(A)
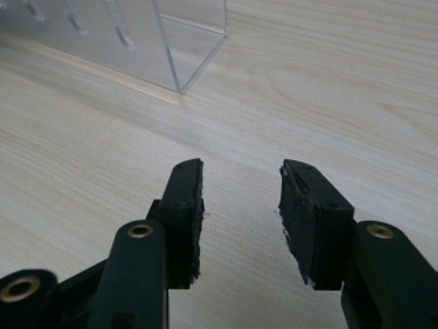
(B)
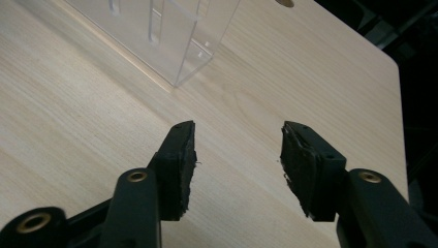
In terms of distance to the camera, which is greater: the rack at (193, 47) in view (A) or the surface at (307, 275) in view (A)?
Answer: The rack at (193, 47) in view (A) is deeper.
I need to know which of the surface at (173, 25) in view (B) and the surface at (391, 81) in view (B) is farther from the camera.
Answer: the surface at (391, 81) in view (B)
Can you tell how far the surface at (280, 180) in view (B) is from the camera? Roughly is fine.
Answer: 8 inches from the camera.
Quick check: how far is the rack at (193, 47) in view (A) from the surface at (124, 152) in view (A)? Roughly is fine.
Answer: 4 inches
